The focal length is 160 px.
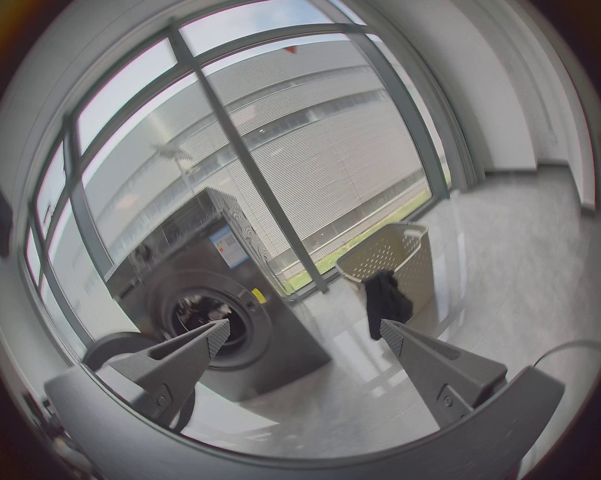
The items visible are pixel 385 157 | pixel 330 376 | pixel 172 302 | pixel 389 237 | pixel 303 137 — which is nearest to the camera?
pixel 172 302

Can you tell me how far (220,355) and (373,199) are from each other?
1.380 m

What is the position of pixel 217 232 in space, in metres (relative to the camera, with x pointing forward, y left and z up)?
(0.428, 0.233, 0.020)

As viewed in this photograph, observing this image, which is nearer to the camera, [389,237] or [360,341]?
[360,341]

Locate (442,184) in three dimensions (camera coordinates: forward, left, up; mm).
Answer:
(1185, -1344, 524)

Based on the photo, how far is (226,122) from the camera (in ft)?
2.592

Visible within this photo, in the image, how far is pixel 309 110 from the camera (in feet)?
3.177

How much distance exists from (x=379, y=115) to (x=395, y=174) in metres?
0.537

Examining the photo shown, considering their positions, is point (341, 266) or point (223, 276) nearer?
point (223, 276)

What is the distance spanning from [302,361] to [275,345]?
0.155 metres

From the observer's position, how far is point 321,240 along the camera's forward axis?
1180mm

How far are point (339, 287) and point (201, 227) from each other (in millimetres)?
943

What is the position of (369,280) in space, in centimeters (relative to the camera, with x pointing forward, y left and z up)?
(47.6, -21.5, -12.7)

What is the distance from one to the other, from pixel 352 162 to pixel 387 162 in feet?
1.163

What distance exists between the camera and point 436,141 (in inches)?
42.14

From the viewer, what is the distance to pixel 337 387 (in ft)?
1.630

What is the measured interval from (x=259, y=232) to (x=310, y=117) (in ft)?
2.915

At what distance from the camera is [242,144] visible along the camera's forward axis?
84.0 cm

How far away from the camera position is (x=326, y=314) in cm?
92.1

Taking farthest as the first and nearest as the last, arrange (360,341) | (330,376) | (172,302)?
(360,341), (330,376), (172,302)

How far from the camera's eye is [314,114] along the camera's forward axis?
38.72 inches

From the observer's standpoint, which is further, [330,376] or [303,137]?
[303,137]

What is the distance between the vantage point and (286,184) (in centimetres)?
104.2
